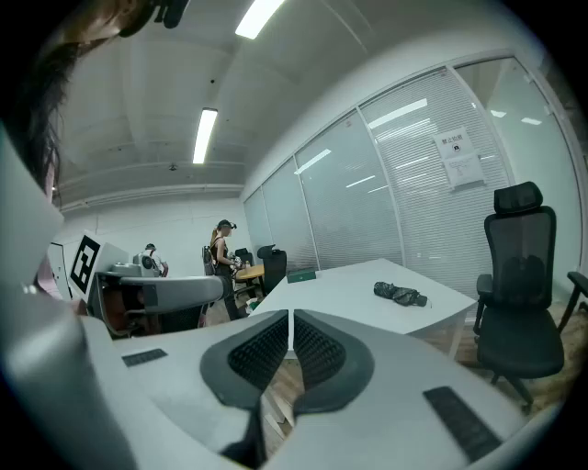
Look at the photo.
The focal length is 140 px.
Depth to the surface at 345,119, please. (Unit: meters)
=> 1.23
Need depth of the surface at 192,260 from the camera. (Unit: meters)
=> 2.38
depth from camera for the surface at 380,155
(Unit: meters)
=> 1.08
Estimate depth: the surface at 316,303. (Unit: meters)
=> 0.69
Assess if the surface at 279,210 is at a larger distance from the camera than the surface at 350,186.
=> Yes
